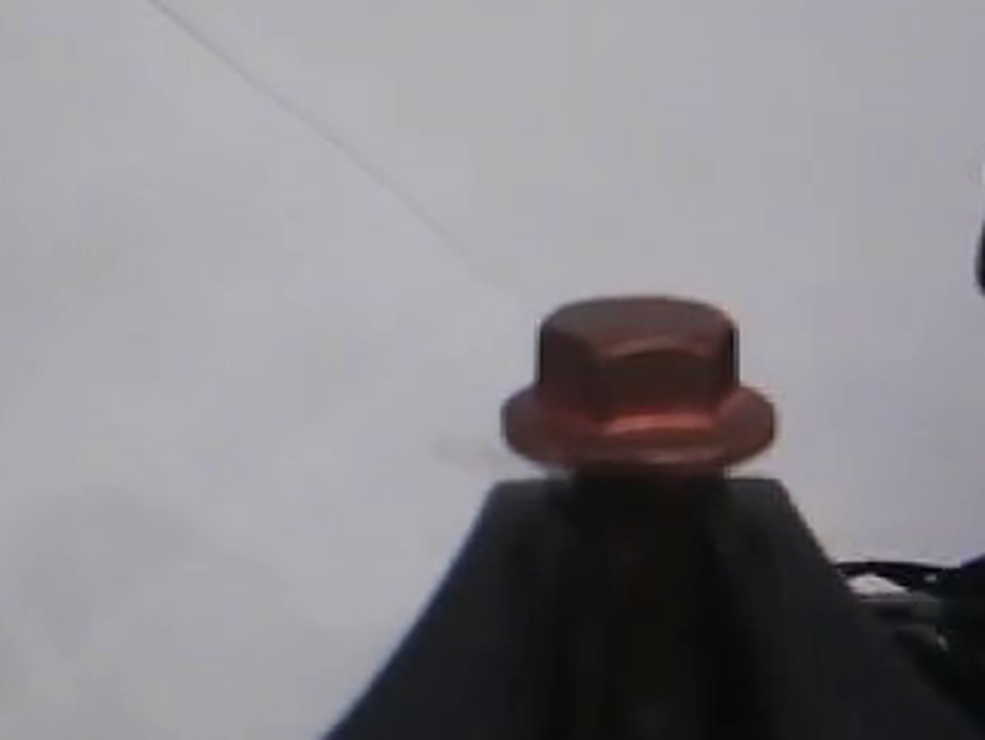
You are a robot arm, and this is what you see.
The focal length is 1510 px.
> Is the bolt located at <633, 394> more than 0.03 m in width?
nope
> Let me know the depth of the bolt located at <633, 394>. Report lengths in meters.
0.108
